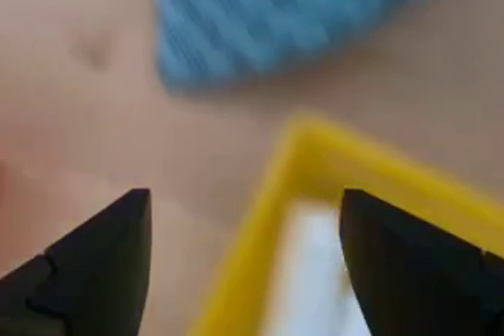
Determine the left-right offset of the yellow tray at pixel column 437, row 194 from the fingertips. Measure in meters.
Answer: Right 0.064 m.
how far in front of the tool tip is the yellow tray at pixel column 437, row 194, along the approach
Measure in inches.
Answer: 1.9 in.
